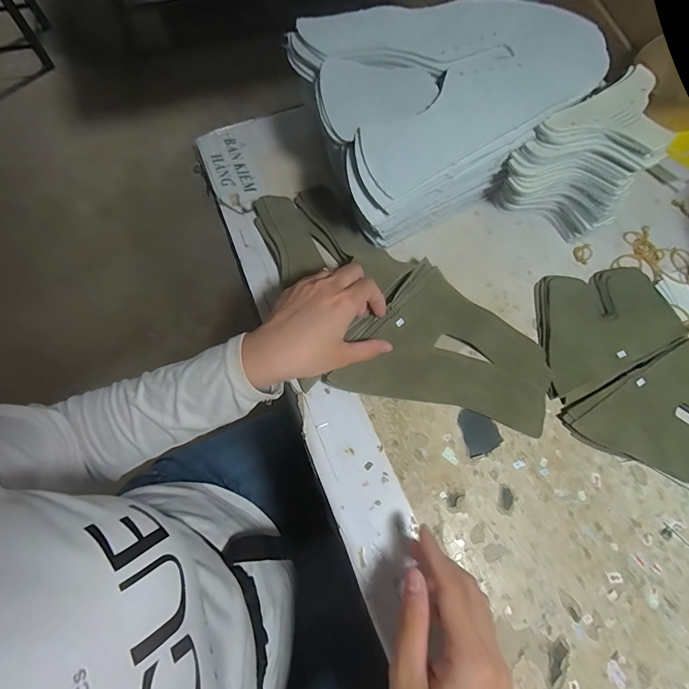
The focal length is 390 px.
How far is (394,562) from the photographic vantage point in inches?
12.20

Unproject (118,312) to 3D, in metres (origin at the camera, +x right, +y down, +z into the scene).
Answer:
(-0.875, -0.123, 1.518)

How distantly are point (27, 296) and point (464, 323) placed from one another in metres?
1.711

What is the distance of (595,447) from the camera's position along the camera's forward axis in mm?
349

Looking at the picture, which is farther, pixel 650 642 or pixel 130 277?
pixel 130 277

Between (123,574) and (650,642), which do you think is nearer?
(123,574)

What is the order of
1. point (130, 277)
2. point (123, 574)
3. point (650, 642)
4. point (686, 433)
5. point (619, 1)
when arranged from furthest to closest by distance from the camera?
point (130, 277) → point (619, 1) → point (686, 433) → point (650, 642) → point (123, 574)

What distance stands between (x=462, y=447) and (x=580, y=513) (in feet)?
0.357

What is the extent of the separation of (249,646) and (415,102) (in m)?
0.457

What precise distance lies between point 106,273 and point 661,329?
167.4 centimetres

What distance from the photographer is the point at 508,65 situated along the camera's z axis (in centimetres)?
35.7

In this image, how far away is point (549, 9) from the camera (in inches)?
15.10

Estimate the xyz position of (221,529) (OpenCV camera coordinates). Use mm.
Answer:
(-122, 183, 388)

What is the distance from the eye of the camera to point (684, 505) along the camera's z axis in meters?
0.341

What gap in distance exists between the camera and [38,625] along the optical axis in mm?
158

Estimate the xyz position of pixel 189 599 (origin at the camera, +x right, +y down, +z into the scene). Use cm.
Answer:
(-8.8, 14.4, 22.2)

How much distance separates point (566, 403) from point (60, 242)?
1782 millimetres

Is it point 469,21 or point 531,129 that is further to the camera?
point 469,21

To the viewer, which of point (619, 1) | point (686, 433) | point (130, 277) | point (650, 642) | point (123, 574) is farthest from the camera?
point (130, 277)

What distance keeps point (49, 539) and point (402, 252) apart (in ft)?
1.184

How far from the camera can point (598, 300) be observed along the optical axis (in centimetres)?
40.1

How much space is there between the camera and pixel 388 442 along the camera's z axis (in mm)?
344

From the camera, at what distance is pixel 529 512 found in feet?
1.088
